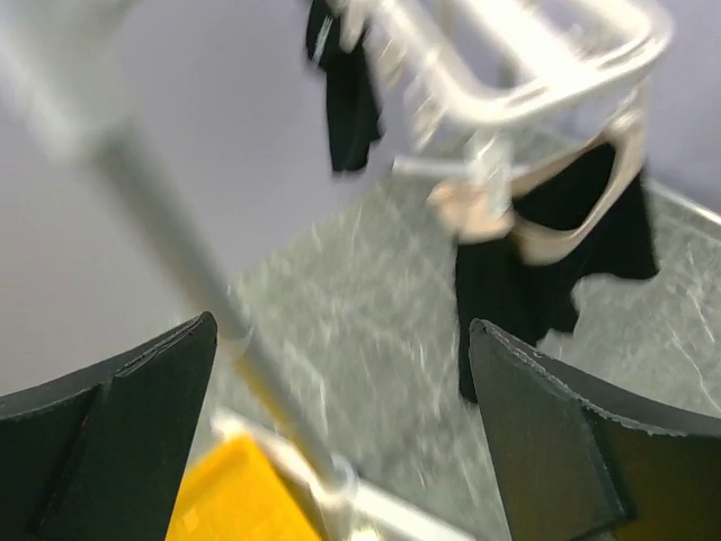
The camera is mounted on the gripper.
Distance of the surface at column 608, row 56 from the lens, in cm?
25.5 cm

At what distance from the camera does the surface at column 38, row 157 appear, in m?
0.499 m

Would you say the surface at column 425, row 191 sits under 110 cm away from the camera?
Yes

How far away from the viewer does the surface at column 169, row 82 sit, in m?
0.533 m

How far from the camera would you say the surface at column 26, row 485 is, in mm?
66 mm

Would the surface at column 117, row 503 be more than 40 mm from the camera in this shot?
Yes

